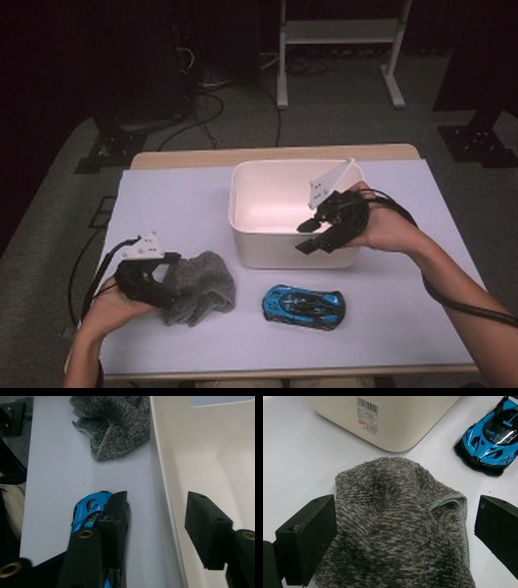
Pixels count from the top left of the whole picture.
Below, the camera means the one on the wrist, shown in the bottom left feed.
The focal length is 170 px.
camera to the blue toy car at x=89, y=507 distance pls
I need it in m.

Depth: 0.231 m.

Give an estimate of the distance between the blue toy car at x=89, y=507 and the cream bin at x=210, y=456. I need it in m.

Close to 0.196 m.

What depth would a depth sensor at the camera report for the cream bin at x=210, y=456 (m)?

Estimated at 0.260 m.

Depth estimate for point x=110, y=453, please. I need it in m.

Somewhere near 0.265 m.

